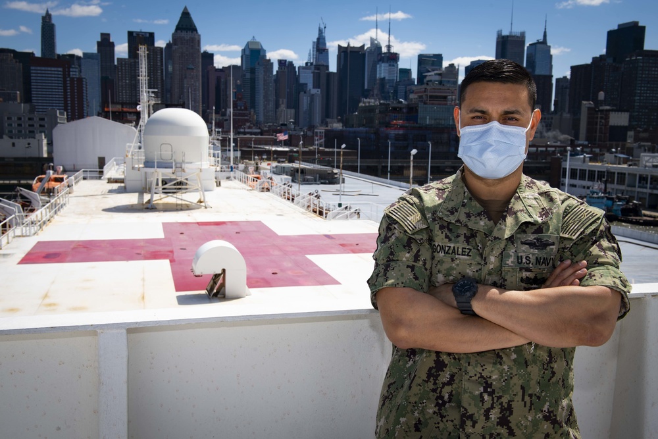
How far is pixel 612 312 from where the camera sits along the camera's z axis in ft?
9.52

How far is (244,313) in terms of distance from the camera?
3498 mm

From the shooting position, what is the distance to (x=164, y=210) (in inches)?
1115

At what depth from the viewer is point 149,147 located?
109 ft

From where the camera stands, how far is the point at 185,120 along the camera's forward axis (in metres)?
33.5

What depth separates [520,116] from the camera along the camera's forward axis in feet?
11.0

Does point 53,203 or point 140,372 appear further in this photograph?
point 53,203

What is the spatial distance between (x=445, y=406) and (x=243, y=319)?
4.13 ft

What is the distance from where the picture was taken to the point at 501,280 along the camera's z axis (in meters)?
3.06

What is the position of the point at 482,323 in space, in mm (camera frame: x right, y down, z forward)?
(745, 504, 2875)

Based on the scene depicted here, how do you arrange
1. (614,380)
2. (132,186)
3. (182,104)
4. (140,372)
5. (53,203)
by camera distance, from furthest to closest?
(182,104)
(132,186)
(53,203)
(614,380)
(140,372)

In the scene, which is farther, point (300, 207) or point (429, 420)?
point (300, 207)

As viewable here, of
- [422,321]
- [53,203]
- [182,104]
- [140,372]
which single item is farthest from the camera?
[182,104]

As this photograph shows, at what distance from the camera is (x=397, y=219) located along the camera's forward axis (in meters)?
3.02

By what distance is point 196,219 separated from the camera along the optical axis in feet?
86.1

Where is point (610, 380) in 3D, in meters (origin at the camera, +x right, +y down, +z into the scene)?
(1.96, 1.12, 4.13)

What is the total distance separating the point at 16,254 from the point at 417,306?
746 inches

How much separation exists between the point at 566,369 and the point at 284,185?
34.2 meters

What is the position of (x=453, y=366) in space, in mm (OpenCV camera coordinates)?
(627, 745, 2994)

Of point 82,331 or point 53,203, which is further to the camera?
point 53,203

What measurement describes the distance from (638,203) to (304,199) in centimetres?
6030

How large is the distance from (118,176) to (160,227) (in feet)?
71.0

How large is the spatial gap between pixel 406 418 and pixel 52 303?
12.9 meters
